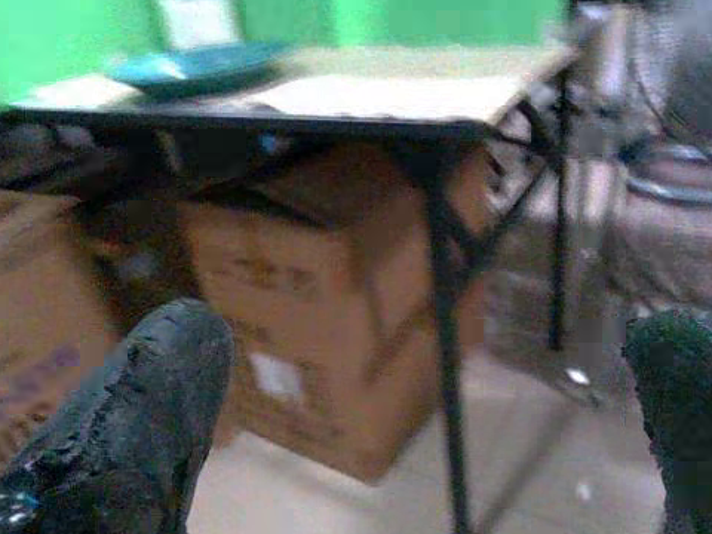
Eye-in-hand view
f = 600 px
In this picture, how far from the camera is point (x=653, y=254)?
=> I'd say 887 millimetres.
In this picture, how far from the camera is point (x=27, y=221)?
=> I'd say 920 millimetres.
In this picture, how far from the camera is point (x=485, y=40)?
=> I'd say 791 millimetres.
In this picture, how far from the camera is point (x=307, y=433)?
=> I'd say 1036 millimetres.
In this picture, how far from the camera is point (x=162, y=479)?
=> I'd say 73 millimetres.
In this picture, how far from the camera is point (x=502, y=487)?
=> I'd say 962 millimetres.
